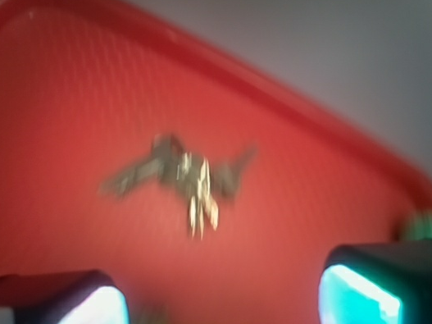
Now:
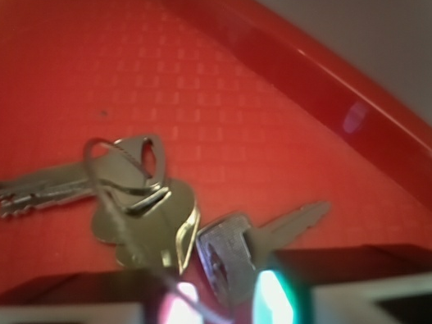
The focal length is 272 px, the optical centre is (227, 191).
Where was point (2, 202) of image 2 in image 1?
[111, 188]
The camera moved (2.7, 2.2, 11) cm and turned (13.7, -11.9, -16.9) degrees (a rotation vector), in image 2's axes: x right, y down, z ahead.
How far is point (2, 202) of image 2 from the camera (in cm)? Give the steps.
Match in image 1: (111, 188)
Lens distortion: too large to triangulate
Estimated depth ≈ 7.9 cm
